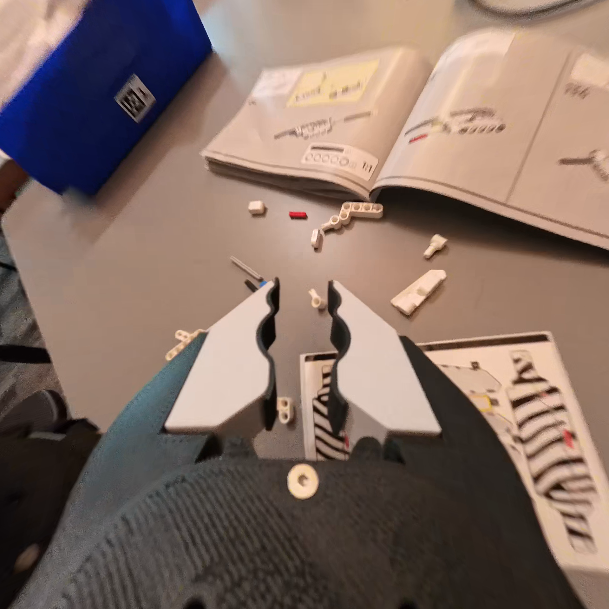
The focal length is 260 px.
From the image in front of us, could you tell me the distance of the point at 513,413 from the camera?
0.136m

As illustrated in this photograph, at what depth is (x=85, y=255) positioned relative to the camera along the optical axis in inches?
12.27

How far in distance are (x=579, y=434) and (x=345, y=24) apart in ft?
1.331

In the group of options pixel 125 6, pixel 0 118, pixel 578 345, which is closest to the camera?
pixel 578 345

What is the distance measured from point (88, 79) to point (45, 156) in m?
0.097

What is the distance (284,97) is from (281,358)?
254 millimetres

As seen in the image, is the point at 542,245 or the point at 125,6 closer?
the point at 542,245

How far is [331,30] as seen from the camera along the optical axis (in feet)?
0.923

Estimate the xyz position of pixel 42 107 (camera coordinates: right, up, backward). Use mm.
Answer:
(-271, 204, -264)

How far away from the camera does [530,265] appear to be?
0.154 meters

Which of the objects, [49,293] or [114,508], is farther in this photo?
[49,293]

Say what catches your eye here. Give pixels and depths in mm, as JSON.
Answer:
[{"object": "white panel", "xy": [418, 291], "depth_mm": 166}, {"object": "white bent beam", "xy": [367, 211], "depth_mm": 193}, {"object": "tiny white connector", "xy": [317, 298], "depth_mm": 189}, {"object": "open manual", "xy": [395, 132], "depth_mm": 200}, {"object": "table", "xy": [132, 263], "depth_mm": 278}, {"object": "small white brick", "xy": [256, 206], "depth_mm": 231}]

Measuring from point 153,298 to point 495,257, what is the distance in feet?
0.936

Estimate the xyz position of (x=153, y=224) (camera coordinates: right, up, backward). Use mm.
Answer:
(-168, 89, -285)

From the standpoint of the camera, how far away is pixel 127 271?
0.277 m

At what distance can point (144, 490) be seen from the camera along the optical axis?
52 mm

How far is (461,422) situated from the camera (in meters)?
0.065

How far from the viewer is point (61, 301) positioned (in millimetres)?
299
